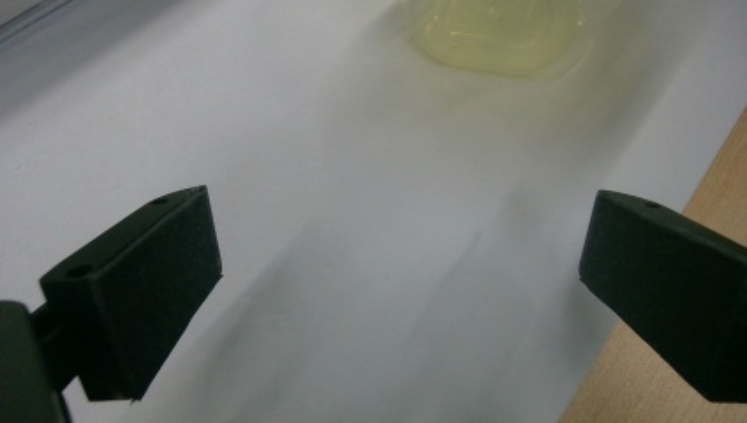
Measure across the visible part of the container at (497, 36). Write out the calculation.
Real size ≈ 6.4 cm
Edges: (414, 38), (571, 38)
Size in the image = 571 - 414 = 157 px
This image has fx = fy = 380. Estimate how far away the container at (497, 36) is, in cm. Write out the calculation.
Distance = focal length × real size / size in the image = 380 × 6.4 / 157 = 15.5 cm
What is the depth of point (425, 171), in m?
0.131
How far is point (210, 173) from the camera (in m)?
0.133
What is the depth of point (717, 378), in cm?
6.2
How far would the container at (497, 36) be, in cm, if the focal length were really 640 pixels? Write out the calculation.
Distance = focal length × real size / size in the image = 640 × 6.4 / 157 = 26.1 cm
